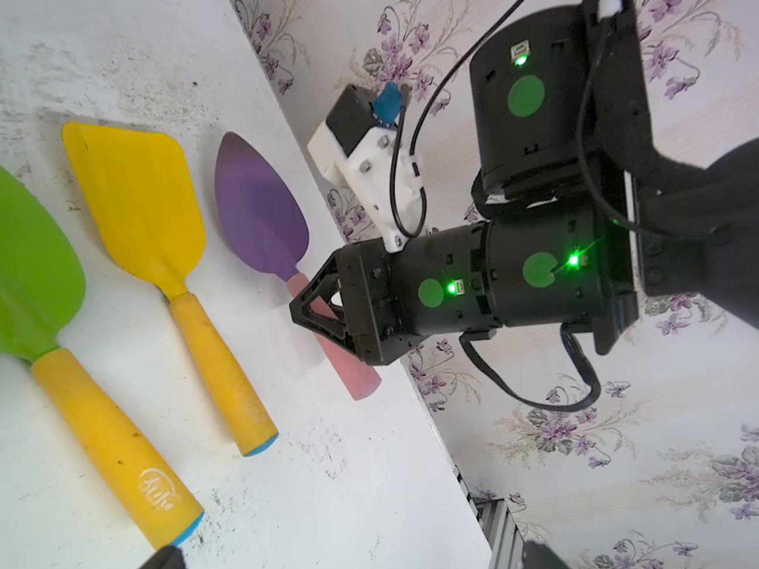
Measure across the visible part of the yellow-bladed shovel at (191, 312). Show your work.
Real span ≈ 20.5 cm
Edges: (114, 128), (251, 454)
Span in the image = √((251 − 114)² + (454 − 128)²) = 354 px
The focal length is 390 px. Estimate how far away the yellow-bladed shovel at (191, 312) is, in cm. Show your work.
Distance = focal length × real span / span in the image = 390 × 20.5 / 354 = 22.6 cm
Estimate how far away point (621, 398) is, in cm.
46.3
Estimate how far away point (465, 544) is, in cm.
44.6
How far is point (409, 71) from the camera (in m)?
0.44
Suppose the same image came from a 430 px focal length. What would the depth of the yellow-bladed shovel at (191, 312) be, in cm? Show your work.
Distance = focal length × real span / span in the image = 430 × 20.5 / 354 = 24.9 cm
